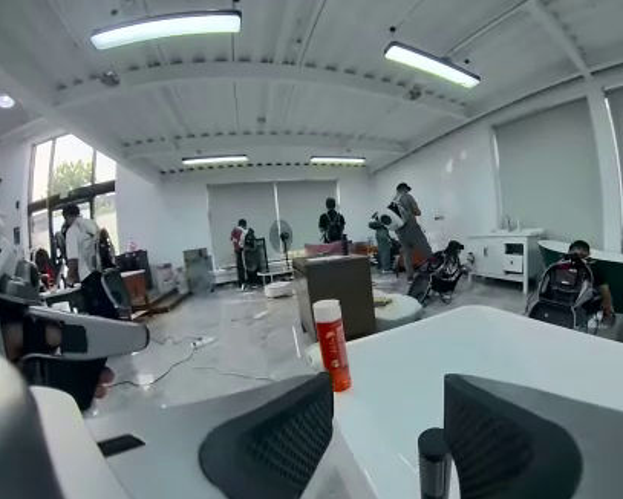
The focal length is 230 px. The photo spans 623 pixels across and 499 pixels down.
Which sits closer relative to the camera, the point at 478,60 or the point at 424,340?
the point at 424,340

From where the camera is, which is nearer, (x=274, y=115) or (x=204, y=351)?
(x=204, y=351)

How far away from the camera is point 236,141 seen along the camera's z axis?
4928mm

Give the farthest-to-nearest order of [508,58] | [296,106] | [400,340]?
[296,106], [508,58], [400,340]

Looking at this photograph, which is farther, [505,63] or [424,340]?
[505,63]

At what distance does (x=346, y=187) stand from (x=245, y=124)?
10.369ft

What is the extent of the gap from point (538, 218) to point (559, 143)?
1.297 metres

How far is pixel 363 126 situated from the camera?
471.4 centimetres

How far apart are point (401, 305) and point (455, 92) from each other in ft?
12.083

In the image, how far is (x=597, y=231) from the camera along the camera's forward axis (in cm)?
166.8

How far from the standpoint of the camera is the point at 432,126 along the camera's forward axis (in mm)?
4406

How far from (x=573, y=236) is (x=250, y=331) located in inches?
189.15

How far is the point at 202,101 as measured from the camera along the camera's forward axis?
3.515 m

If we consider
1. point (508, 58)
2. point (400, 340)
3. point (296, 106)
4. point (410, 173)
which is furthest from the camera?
point (410, 173)

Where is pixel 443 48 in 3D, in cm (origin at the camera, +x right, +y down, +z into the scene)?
(145.5, -262.1, 211.0)

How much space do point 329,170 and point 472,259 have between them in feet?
15.063

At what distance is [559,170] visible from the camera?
7.074 feet

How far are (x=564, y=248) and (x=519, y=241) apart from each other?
671mm

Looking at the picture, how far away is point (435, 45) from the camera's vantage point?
2088 millimetres

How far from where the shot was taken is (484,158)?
3.440 metres

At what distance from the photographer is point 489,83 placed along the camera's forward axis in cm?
256.8

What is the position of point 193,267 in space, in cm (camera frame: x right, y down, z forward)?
(-308.8, 43.4, 615.5)

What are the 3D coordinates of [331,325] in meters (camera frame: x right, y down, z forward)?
(0.040, 0.172, 0.520)
